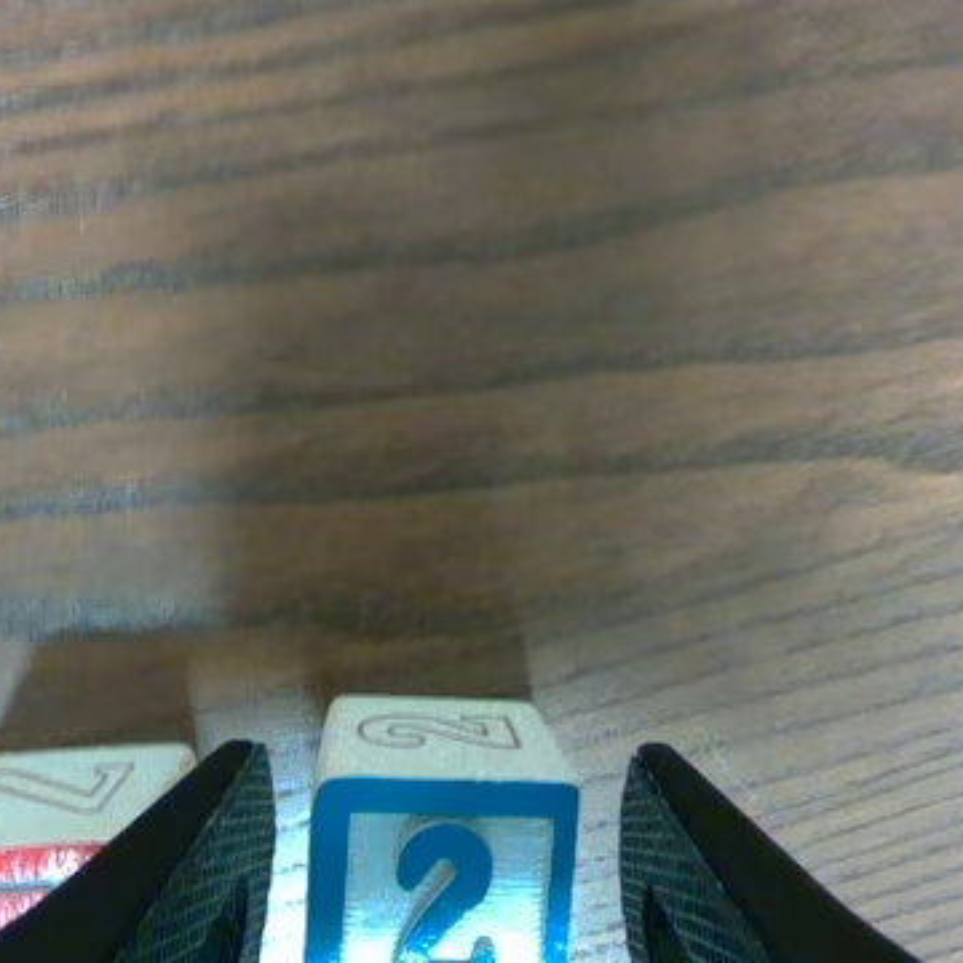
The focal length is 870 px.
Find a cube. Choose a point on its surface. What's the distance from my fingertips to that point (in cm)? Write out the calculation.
Where the fingertips would meet: pixel (430, 791), depth ≈ 9.5 cm
Cube: pixel (448, 801), depth ≈ 9.5 cm
Forward = object depth - fingertip depth = 9.5 - 9.5 = 0.0 cm
Right of the fingertips ≈ 0.2 cm
Down from the fingertips ≈ 0.1 cm
Total distance = √(forward² + right² + down²) = √(0.0² + 0.2² + 0.1²) = 0.2 cm
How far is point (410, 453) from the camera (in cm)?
12.4
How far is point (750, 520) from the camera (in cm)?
12.8
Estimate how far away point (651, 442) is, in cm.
12.6
